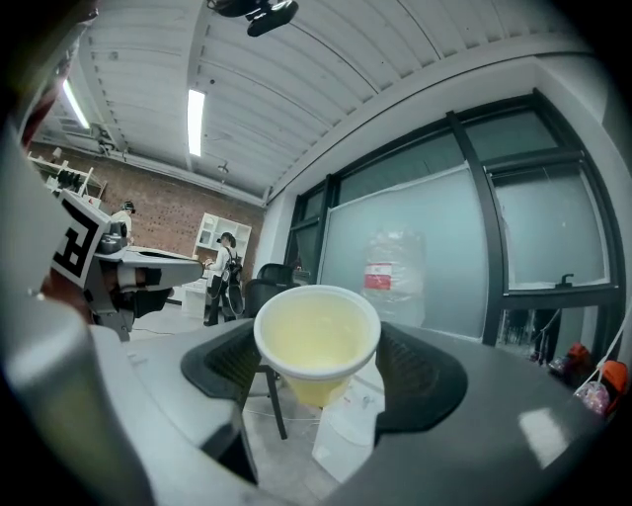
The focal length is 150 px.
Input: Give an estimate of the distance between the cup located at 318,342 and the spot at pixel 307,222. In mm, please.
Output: 2144 mm.
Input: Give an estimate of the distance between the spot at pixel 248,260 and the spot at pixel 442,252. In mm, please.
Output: 3172 mm.
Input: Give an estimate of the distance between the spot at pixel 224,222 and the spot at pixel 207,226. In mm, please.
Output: 335 mm.
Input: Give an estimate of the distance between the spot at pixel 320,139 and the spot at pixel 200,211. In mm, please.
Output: 2688 mm.
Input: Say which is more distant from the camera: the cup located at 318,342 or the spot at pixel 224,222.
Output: The spot at pixel 224,222.
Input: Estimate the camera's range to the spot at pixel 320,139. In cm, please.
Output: 172.3 cm.
